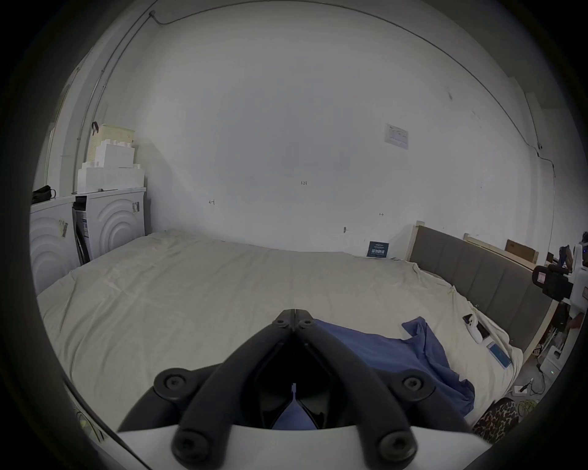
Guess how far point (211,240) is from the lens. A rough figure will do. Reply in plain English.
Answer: Along the camera's viewing axis, point (211,240) is 1.11 m out.
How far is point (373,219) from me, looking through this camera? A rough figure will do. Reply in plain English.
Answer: The depth of point (373,219) is 1.20 m.
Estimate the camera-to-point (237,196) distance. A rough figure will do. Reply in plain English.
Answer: Along the camera's viewing axis, point (237,196) is 1.15 m out.
